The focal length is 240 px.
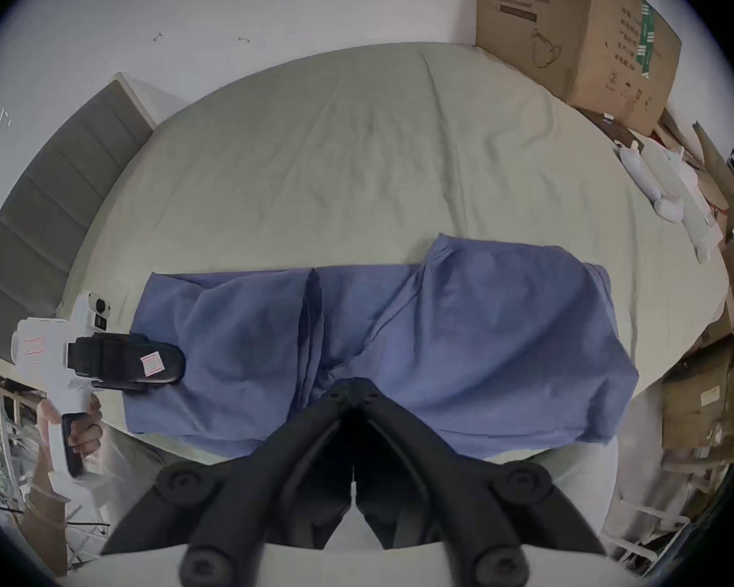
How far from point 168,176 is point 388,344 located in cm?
56.7

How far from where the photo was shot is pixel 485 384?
168 millimetres

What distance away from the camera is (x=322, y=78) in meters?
0.45

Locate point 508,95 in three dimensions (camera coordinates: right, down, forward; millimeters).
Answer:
(314, -414, 350)

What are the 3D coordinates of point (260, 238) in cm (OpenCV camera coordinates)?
(-12.1, -6.2, 25.7)

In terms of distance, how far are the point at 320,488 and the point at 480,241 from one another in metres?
0.23

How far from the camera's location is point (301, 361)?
180 millimetres

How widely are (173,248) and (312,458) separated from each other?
1.181 feet

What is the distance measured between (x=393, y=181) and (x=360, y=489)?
0.28m

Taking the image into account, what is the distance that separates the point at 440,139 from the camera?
291 millimetres

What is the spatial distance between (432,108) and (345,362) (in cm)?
41.6

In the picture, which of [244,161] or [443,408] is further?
[244,161]

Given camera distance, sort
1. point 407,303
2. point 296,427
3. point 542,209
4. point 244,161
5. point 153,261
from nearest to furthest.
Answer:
point 296,427, point 407,303, point 542,209, point 153,261, point 244,161

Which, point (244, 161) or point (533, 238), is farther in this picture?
point (244, 161)

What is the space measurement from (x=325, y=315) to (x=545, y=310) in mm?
193

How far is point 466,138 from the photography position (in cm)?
28.9

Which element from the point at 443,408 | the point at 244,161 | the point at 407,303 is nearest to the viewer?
the point at 443,408

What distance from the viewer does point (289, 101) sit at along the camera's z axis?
1.338 feet

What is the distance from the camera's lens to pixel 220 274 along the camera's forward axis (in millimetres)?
245

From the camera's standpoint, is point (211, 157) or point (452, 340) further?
point (211, 157)

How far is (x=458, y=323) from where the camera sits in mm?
186

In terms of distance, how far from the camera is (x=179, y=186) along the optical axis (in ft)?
1.11

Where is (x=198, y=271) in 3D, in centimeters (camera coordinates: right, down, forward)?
(-20.7, -2.5, 25.3)
